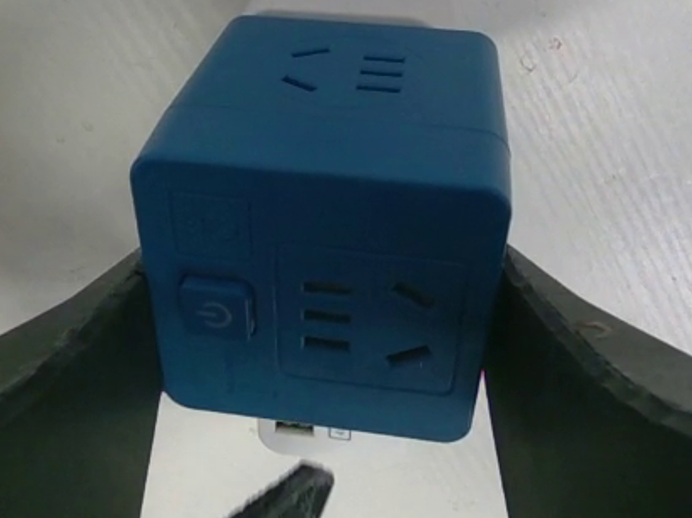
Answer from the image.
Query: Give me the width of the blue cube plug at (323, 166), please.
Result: 5.8 centimeters
